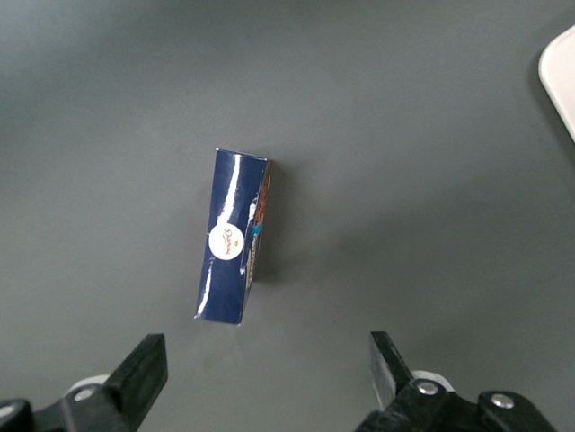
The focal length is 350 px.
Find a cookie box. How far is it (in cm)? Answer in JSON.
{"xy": [234, 235], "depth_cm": 28.6}
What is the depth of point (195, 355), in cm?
43.2
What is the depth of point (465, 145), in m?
0.39
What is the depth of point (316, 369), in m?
0.43
